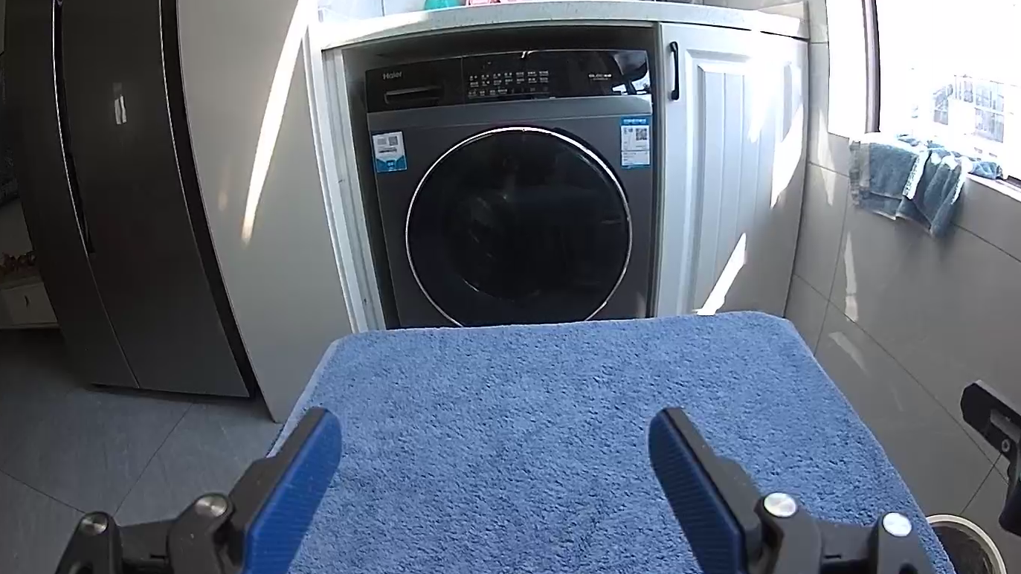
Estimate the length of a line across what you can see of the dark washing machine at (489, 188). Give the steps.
True size ≈ 59.5 cm
Edge pixels: (377, 195), (654, 180)
Apparent size = √((654 − 377)² + (195 − 180)²) = 277 px
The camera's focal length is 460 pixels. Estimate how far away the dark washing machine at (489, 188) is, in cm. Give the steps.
Depth = focal length × true size / apparent size = 460 × 59.5 / 277 = 98.8 cm
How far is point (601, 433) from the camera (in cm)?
39.2
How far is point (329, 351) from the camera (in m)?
0.555
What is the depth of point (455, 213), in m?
0.935
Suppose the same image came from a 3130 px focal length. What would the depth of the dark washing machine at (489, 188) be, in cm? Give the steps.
Depth = focal length × true size / apparent size = 3130 × 59.5 / 277 = 672.3 cm
